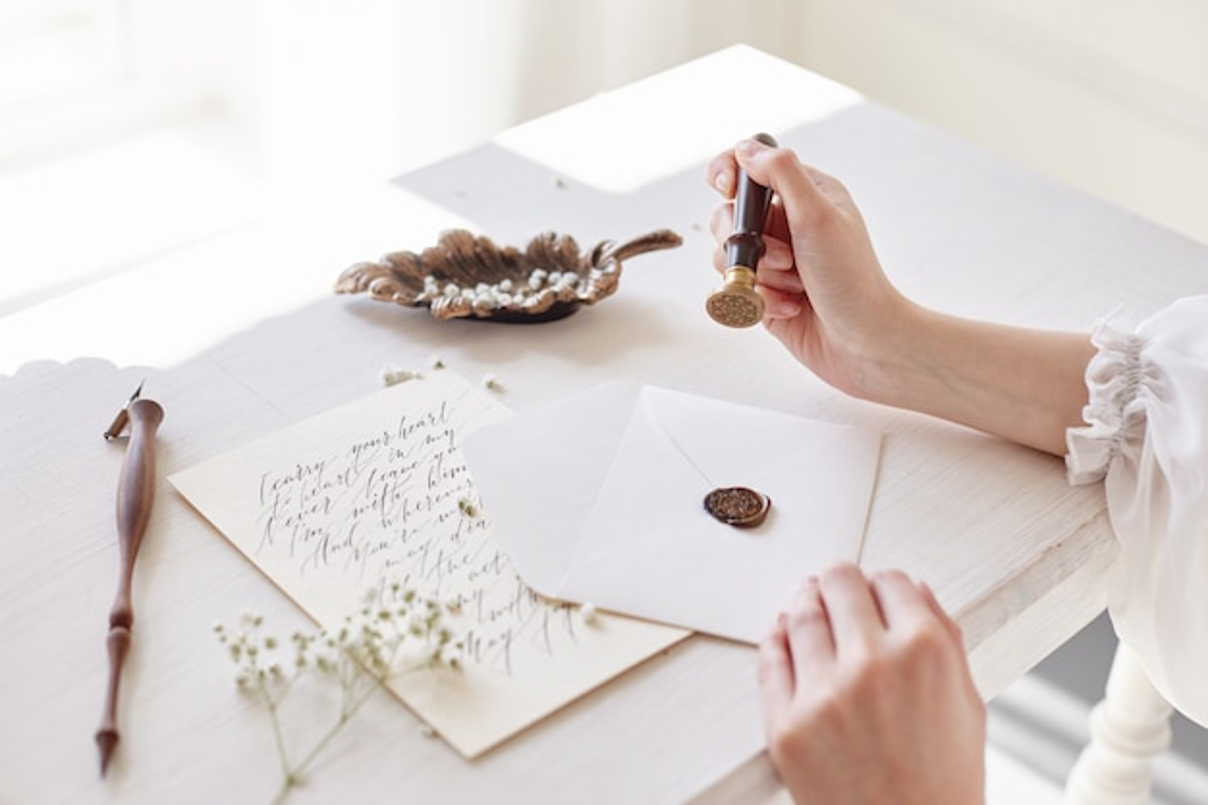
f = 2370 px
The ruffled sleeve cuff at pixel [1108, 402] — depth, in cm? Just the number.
103.3
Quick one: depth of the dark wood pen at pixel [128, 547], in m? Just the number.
0.967
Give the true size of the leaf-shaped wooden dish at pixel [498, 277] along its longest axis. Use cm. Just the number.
16.6
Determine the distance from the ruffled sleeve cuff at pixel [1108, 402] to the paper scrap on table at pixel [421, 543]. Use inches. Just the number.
12.0
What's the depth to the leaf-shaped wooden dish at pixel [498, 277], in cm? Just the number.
114.3
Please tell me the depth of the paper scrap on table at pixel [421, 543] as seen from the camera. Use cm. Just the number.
98.0
